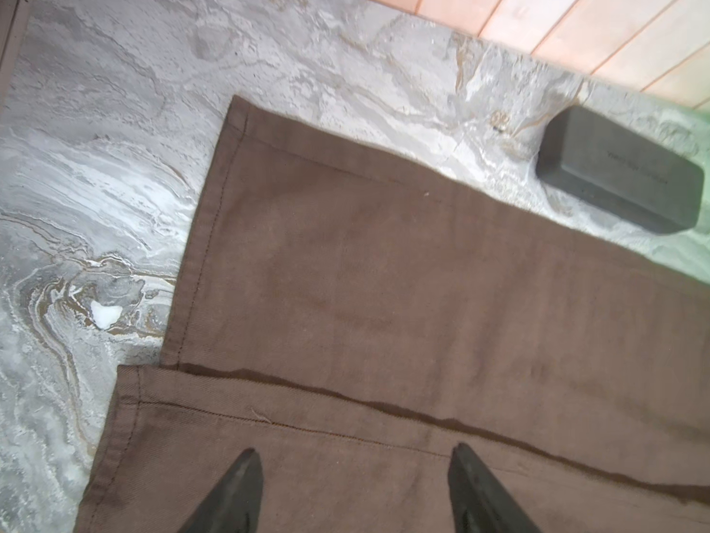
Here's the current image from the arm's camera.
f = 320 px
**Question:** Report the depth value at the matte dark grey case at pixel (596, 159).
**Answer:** 0.292 meters.

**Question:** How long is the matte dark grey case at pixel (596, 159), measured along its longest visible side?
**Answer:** 0.162 meters.

